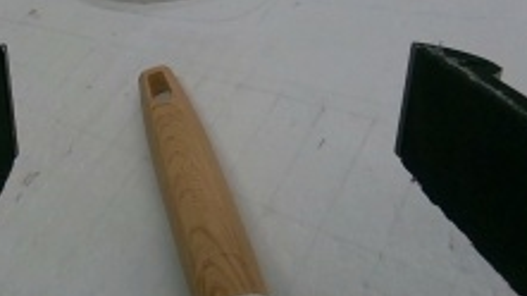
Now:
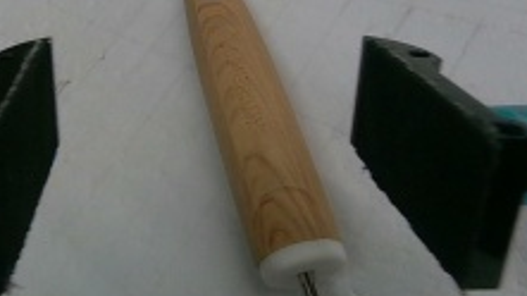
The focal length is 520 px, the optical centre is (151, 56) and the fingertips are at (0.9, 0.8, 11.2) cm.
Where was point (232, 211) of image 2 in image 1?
[181, 279]
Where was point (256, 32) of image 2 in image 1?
[201, 127]
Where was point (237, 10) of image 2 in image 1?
[185, 109]
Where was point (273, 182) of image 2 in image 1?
[213, 249]
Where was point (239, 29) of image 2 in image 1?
[187, 125]
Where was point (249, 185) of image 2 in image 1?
[193, 252]
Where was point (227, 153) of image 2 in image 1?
[176, 228]
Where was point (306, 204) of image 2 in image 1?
[240, 267]
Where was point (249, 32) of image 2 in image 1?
[195, 127]
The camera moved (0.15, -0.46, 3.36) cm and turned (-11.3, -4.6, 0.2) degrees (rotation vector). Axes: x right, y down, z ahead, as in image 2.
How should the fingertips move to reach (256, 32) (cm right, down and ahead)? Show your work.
In image 1: (201, 127)
Lens distortion: small
Corrected for the turn = (201, 127) rotated by (11.3, 4.6, -0.2) degrees = (243, 24)
Parallax in x = 243 - 256 = -13 px
Pixels from centre = 243 - 151 = 92 px
Depth = (focal length * move right - pixels from centre * move ahead) / parallax = (520 * 0.15 - 92 * 3.36) / (-13) = (78 - 309.12) / (-13) = -231.12 / (-13) = 17.8 cm
Right of the camera = (x - centre x) * depth / focal length = (256 - 151) * 17.8 / 520 = 3.6 cm
Down from the camera = (y - centre y) * depth / focal length = (32 - 56) * 17.8 / 520 = -0.8 cm
Offset = (right, down, depth) - fingertips = (3.6, -0.8, 17.8) - (0.9, 0.8, 11.2) = (2.7, -1.6, 6.6) cm
If I closed now, would that point be between the fingertips? no
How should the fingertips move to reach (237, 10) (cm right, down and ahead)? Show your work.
In image 1: (185, 109)
Lens distortion: small, but the point shifts too little to triangulate reliably
Depth by eye ~ 17.8 cm
Right of the camera = (x - centre x) * depth / focal length = (237 - 151) * 17.8 / 520 = 2.9 cm
Down from the camera = (y - centre y) * depth / focal length = (10 - 56) * 17.8 / 520 = -1.6 cm
Offset = (right, down, depth) - fingertips = (2.9, -1.6, 17.8) - (0.9, 0.8, 11.2) = (2.0, -2.4, 6.6) cm
If I closed now, would that point be between the fingertips? no
